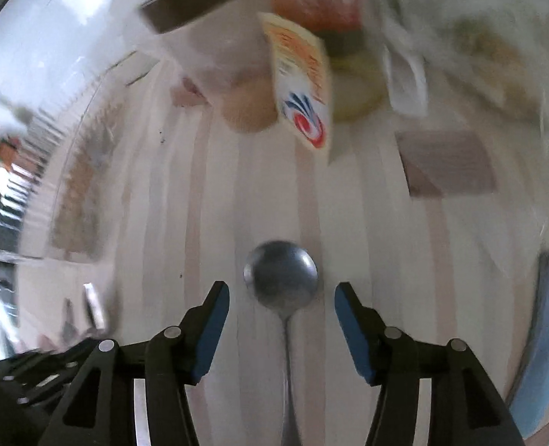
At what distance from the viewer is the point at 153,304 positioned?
157mm

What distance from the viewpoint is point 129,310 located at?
6.42 inches

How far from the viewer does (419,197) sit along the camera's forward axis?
0.13 m

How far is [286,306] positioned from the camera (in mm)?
129

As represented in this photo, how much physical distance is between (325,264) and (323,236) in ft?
0.06

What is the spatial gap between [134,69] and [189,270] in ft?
1.09

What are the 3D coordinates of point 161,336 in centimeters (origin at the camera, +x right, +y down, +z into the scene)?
(-4.1, 4.0, 7.1)

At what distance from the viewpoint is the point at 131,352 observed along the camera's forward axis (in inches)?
2.53

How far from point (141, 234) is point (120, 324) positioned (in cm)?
8.5

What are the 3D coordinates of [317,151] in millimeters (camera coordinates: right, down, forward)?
(29, -48, 151)

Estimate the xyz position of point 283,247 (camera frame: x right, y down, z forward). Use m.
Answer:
(0.005, 0.014, 0.135)

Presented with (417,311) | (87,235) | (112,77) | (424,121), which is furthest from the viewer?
(112,77)

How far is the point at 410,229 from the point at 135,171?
0.24 metres

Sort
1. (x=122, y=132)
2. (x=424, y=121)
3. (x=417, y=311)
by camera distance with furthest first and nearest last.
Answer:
1. (x=122, y=132)
2. (x=424, y=121)
3. (x=417, y=311)

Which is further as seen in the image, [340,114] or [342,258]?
[340,114]

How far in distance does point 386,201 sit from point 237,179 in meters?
0.10

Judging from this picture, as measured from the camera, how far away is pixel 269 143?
0.17m

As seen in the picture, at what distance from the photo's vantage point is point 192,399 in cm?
12.9

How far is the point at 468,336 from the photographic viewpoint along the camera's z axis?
0.10m

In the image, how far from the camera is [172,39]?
13.0 centimetres

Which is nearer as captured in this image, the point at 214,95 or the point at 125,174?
the point at 214,95

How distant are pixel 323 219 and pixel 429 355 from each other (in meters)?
0.10

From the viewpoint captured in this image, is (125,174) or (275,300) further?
(125,174)
